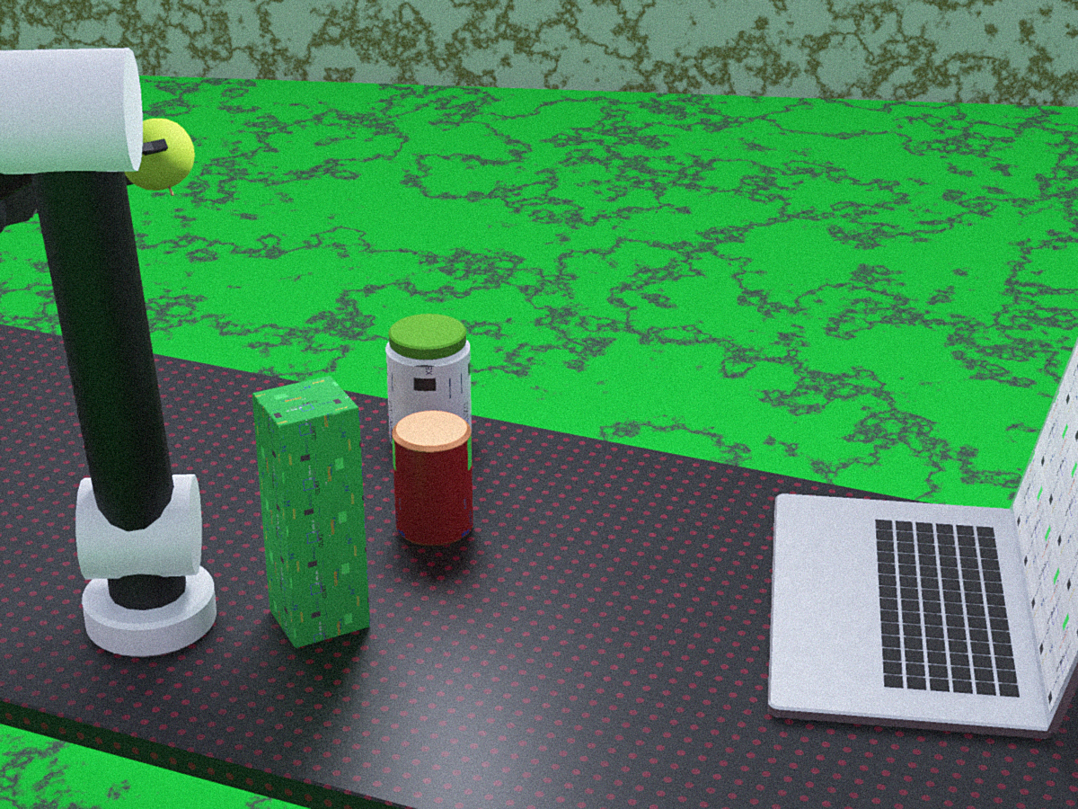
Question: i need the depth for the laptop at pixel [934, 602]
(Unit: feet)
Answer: ~5.5 feet.

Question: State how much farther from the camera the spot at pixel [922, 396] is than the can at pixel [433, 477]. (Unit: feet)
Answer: ~5.7 feet.

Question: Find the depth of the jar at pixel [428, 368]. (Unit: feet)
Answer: ~6.1 feet.

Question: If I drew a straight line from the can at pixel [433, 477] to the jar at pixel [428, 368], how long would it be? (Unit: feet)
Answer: ~0.5 feet.

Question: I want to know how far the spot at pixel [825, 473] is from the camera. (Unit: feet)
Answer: ~10.6 feet.

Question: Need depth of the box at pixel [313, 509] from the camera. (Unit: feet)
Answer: ~5.2 feet.

